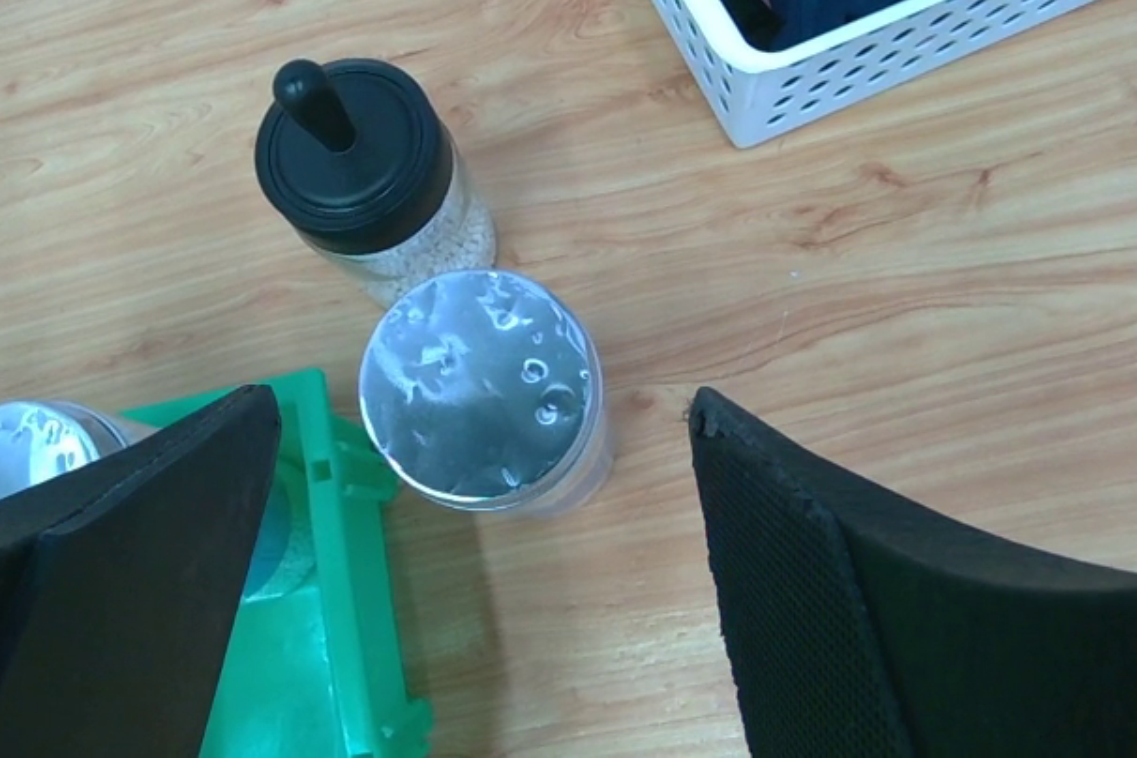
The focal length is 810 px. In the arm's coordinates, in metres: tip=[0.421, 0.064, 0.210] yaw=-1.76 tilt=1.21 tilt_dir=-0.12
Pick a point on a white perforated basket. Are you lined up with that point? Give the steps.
White perforated basket: at (770, 90)
Going straight down, the gripper lands at: (510, 442)
Offset right in the image ~ 0.083 m
Offset up in the image ~ 0.143 m
Image right, in the arm's axes = (cos(yaw), sin(yaw)) = (cos(-1.76), sin(-1.76)) = (-0.188, -0.982)
Image up, in the arm's axes = (-sin(yaw), cos(yaw)) = (0.982, -0.188)
Move = offset right * image right + offset up * image up = 0.083 * (-0.188, -0.982) + 0.143 * (0.982, -0.188) = (0.125, -0.108) m
New position = tip + move = (0.421, 0.064) + (0.125, -0.108) = (0.546, -0.044) m
Length of the move = sqrt(0.125**2 + (-0.108)**2) = 0.165 m
Lined up (within 0.02 m)? 0.165 >= 0.02, so no
